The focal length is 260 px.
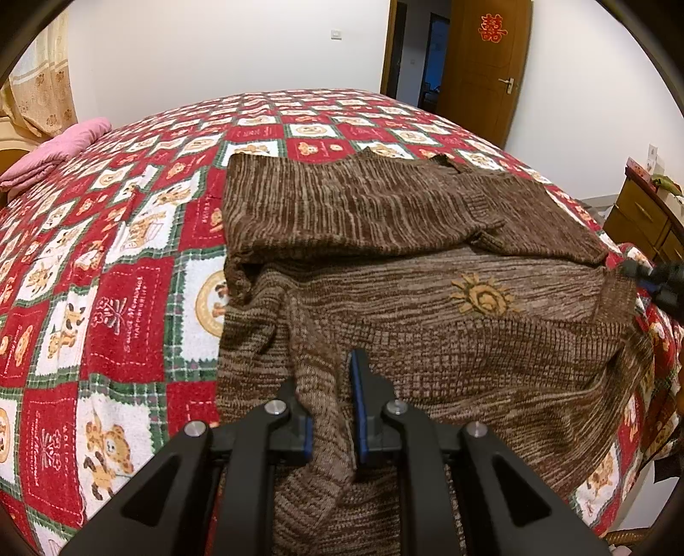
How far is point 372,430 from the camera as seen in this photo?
0.070m

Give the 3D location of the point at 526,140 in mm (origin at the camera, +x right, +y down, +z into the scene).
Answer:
(1591, -1248, 1441)

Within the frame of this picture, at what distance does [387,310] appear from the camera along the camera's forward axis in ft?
0.472

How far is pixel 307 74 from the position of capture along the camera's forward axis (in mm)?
1539

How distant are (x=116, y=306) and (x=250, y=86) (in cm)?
212.6

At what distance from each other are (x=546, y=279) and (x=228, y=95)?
218.5cm

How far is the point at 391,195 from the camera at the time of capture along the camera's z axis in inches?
8.13

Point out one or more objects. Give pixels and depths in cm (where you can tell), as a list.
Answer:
- small brown knit sweater [428,265]: 17.1 cm
- wooden door [487,64]
- pink folded cloth [56,150]
- wooden dresser [646,214]

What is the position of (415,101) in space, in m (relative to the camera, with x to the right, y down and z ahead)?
(1.294, -3.008, 3.198)

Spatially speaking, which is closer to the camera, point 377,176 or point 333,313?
point 333,313

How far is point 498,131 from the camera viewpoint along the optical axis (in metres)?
1.612

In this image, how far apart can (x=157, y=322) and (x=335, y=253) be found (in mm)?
117

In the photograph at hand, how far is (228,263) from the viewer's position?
135 mm

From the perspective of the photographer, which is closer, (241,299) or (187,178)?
(241,299)

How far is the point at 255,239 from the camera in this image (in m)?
0.138

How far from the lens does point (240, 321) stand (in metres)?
0.116

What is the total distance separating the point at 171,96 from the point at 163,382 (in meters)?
2.190

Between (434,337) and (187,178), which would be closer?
(434,337)
